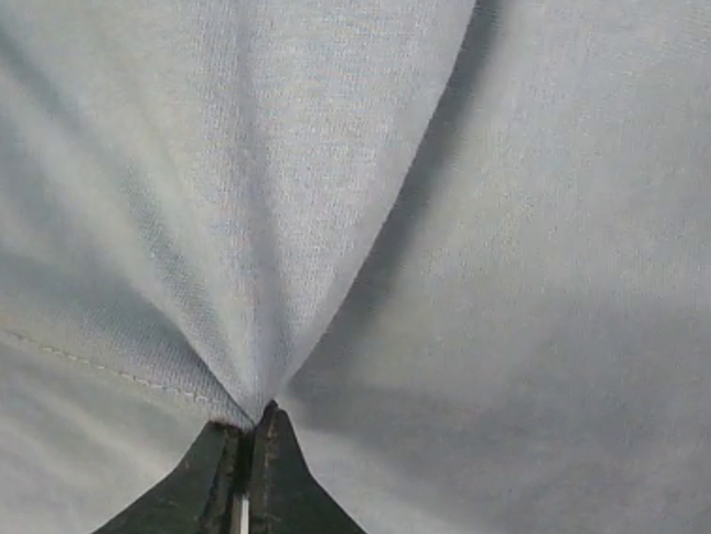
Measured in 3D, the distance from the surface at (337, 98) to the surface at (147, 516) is 3.3 inches.
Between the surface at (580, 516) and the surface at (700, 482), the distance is 0.9 inches.
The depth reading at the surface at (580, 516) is 5.9 inches.
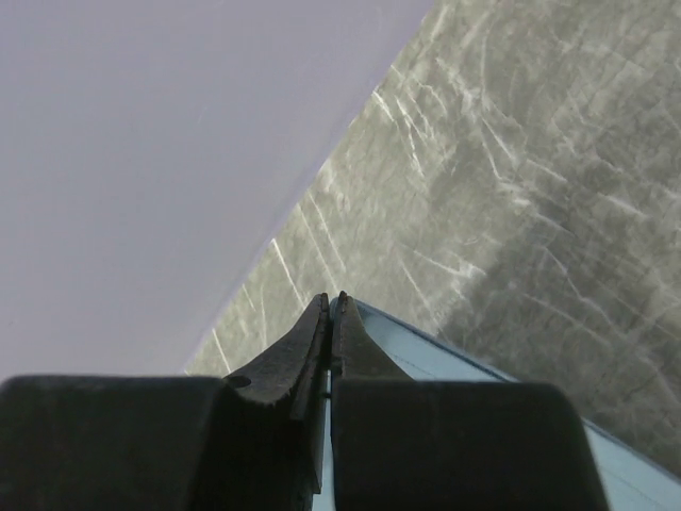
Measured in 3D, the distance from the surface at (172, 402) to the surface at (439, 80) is 11.3 inches.
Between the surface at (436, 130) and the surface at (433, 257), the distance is 3.5 inches.
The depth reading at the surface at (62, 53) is 6.5 inches.
